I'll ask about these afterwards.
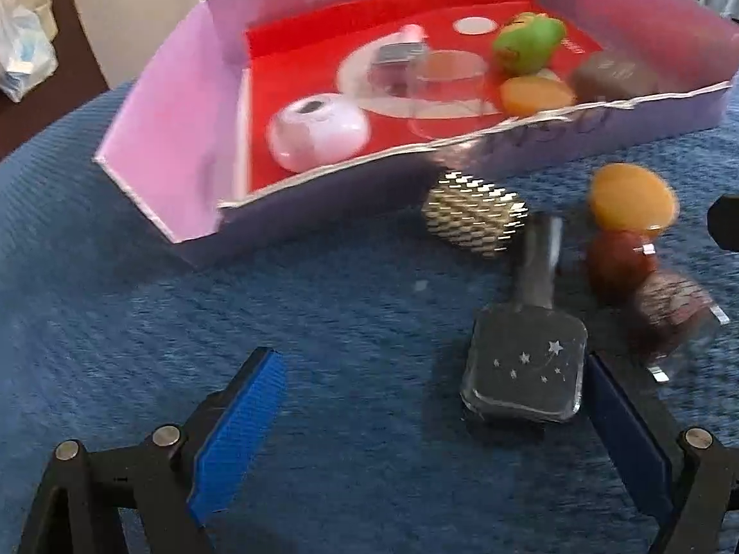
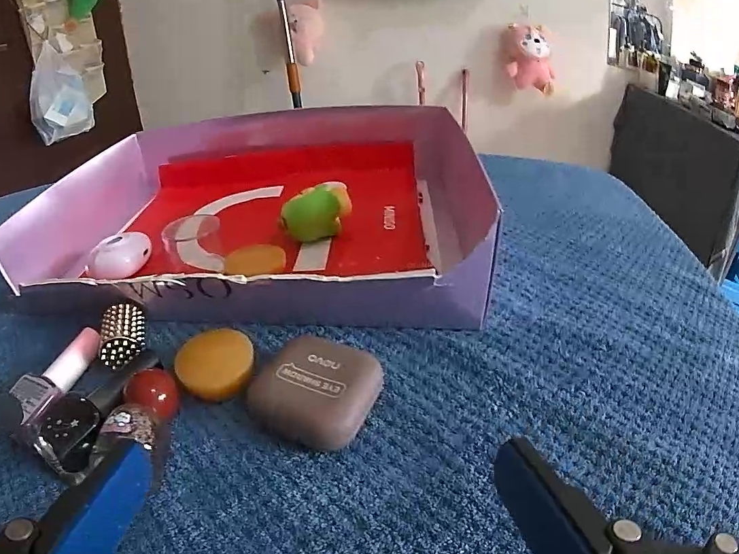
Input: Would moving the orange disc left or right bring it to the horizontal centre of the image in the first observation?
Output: left
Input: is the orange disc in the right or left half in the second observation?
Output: left
